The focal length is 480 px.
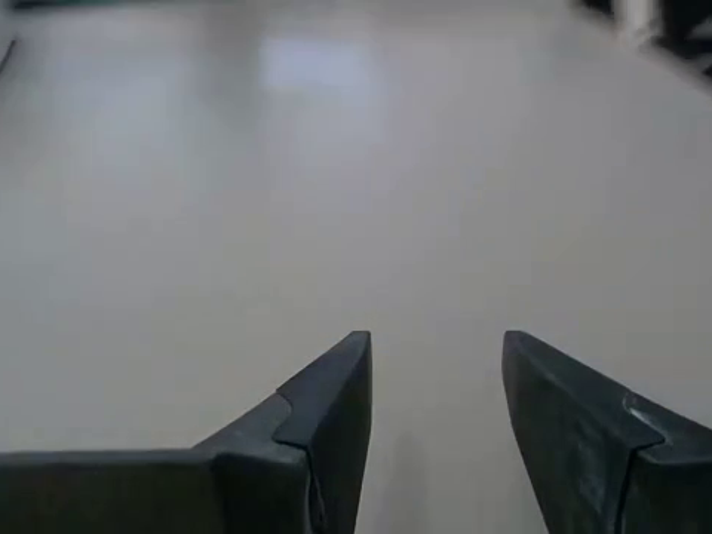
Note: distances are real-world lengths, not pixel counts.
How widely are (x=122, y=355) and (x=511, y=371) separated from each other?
0.133 m

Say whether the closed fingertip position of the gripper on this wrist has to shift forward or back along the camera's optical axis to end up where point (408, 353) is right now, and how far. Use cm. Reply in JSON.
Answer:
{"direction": "forward", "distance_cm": 5.9}

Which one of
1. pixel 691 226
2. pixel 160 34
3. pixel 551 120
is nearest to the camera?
pixel 691 226

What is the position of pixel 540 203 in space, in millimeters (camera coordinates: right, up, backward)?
(91, 31, -230)

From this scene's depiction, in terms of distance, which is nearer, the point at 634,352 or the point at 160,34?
the point at 634,352

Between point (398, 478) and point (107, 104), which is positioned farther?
point (107, 104)

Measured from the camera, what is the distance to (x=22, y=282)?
0.641 ft

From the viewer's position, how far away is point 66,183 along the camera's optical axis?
0.801 feet

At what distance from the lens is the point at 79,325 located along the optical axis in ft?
0.589

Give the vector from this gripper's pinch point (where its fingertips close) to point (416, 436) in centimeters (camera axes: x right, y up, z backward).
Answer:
(0.0, -3.2, -3.7)

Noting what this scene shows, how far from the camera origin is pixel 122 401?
0.157 m

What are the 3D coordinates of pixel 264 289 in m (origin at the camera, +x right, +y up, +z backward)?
(-0.035, -0.009, -0.191)

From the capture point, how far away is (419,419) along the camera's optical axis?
5.89 inches

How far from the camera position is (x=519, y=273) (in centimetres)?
19.5

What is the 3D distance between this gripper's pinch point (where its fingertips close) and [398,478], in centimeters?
5.0

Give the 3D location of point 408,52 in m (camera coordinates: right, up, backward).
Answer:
(0.041, 0.166, -0.371)

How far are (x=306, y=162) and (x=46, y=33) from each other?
28.2cm

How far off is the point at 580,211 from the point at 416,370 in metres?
0.125

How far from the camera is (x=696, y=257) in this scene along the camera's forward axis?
20.1 centimetres

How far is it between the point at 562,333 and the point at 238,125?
0.213 m

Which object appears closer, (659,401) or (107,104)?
(659,401)

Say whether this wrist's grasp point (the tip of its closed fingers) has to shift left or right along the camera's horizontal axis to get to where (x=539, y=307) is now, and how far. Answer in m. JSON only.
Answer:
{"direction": "right", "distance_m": 0.053}

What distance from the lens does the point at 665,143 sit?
0.896 ft

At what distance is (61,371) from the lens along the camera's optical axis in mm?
165

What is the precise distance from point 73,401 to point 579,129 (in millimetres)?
287

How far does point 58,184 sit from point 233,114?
0.102 metres

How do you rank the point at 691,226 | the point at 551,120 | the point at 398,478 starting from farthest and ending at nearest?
the point at 551,120 > the point at 691,226 > the point at 398,478
